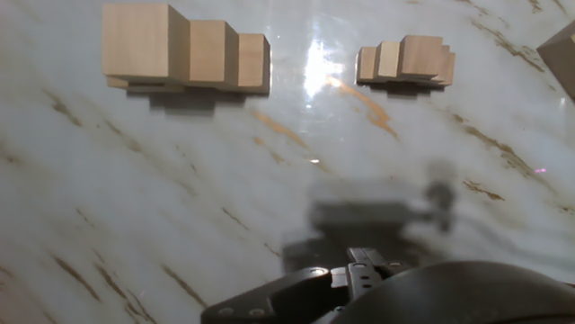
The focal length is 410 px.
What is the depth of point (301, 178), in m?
0.433
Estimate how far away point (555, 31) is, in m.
0.405
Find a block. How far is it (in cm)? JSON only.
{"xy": [145, 27], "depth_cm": 28.4}
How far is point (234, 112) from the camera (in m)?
0.431
